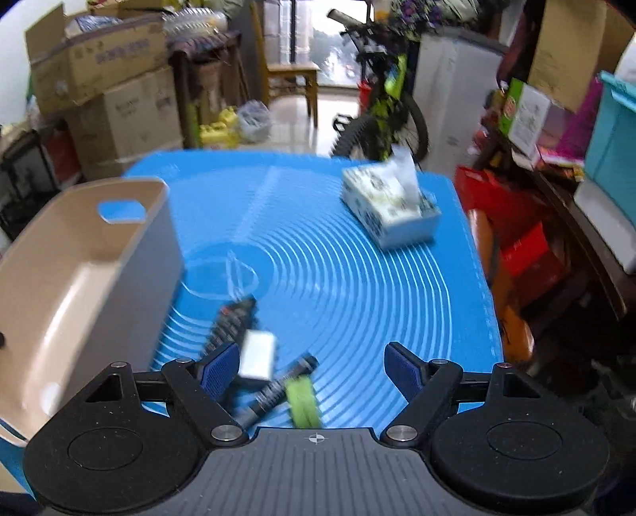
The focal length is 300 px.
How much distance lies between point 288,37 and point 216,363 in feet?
10.420

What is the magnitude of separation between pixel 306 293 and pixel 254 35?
78.36 inches

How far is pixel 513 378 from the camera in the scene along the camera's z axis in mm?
75

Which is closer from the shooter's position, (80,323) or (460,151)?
(80,323)

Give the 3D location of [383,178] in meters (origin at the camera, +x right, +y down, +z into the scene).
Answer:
(0.094, -0.145, 0.398)

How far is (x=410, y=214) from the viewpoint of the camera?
0.355 m

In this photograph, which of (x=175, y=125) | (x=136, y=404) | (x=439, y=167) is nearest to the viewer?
(x=136, y=404)

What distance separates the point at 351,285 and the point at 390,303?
1.96 inches

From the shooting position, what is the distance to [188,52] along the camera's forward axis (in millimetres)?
831

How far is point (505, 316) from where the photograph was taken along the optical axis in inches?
24.15

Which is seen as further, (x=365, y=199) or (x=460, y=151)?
(x=460, y=151)

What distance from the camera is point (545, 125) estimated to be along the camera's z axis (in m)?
0.581

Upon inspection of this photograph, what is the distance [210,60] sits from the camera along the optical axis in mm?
1197

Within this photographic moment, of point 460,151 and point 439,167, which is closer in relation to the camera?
point 460,151

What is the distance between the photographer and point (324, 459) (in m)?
0.051

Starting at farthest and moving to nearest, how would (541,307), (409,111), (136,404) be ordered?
(409,111) → (541,307) → (136,404)

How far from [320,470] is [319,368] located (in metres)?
0.233

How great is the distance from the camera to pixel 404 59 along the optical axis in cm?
96.2

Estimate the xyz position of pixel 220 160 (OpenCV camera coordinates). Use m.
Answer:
(-0.197, -0.244, 0.549)

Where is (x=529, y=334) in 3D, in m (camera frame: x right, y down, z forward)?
(0.534, 0.136, 0.600)

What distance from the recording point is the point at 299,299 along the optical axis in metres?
0.328

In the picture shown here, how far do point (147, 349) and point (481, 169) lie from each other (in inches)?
48.86

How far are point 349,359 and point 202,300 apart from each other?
17.5 cm
